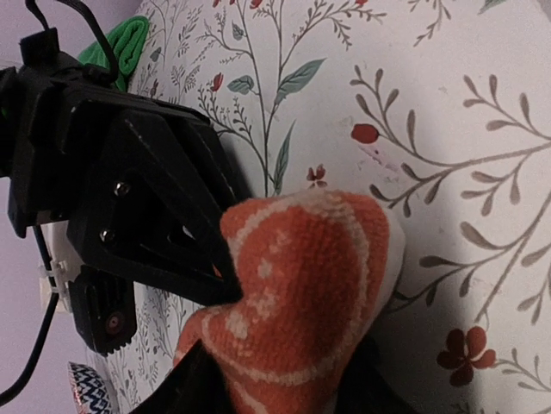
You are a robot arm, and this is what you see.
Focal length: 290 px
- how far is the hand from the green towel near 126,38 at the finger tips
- about 36.7 cm
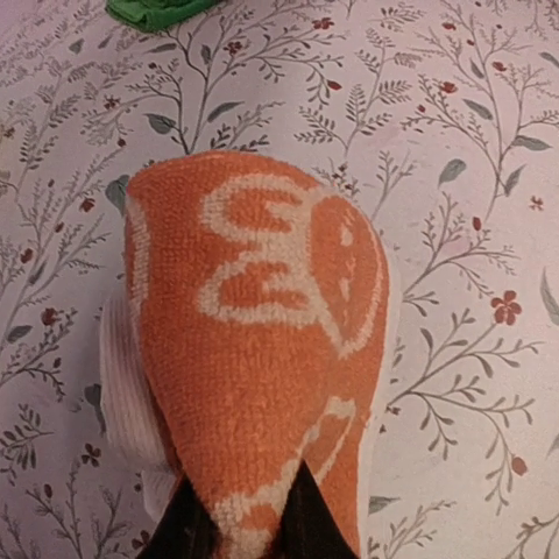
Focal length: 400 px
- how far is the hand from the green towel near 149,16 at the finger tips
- about 35.5 cm
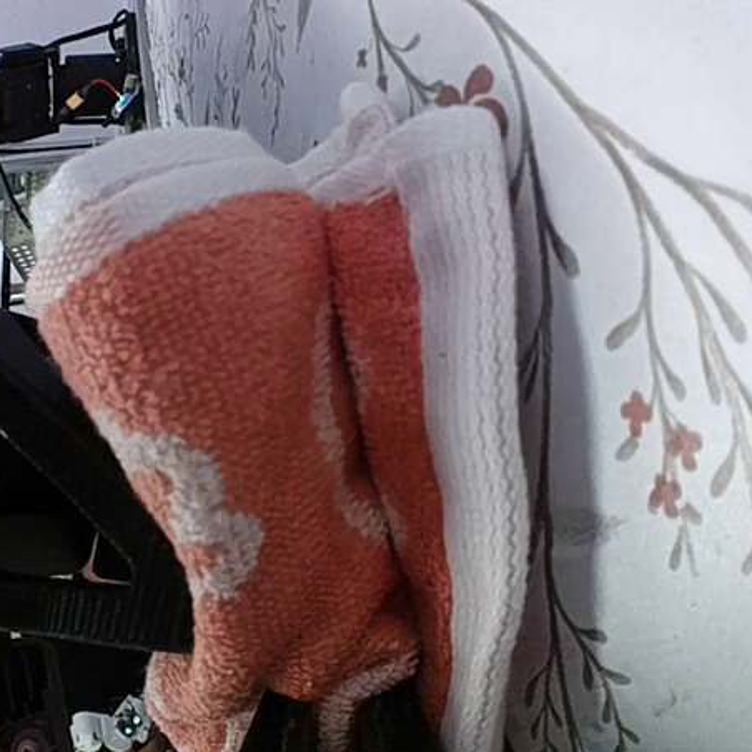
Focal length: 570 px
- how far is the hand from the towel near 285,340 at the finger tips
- about 6.5 cm
